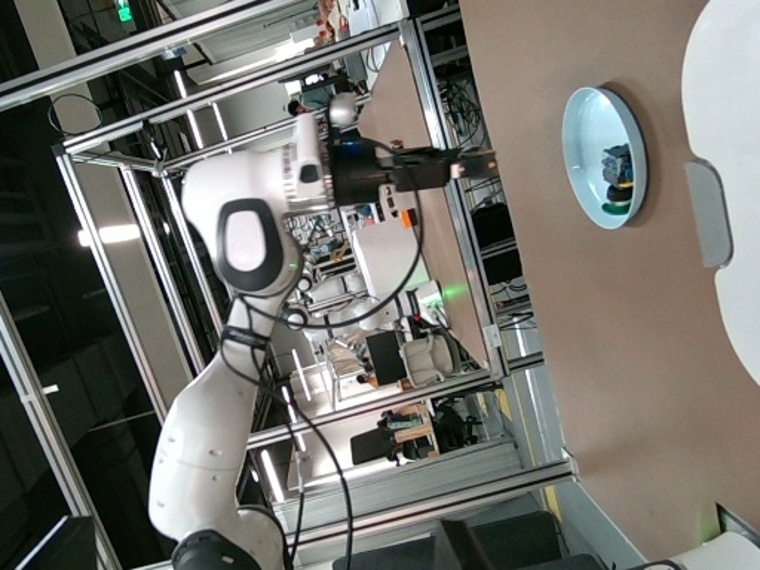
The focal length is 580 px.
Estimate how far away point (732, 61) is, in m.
0.283
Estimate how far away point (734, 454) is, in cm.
66.3
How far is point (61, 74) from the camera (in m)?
1.176
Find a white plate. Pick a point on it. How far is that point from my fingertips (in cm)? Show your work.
Where the fingertips would meet: pixel (271, 532), depth ≈ 16.4 cm
White plate: pixel (600, 123), depth ≈ 72.3 cm
Forward = object depth − fingertip depth = 72.3 − 16.4 = 55.9 cm
Right of the fingertips ≈ 38.0 cm
Down from the fingertips ≈ -31.3 cm
Distance = √(forward² + right² + down²) = √(55.9² + 38.0² + (-31.3)²) = 74.5 cm
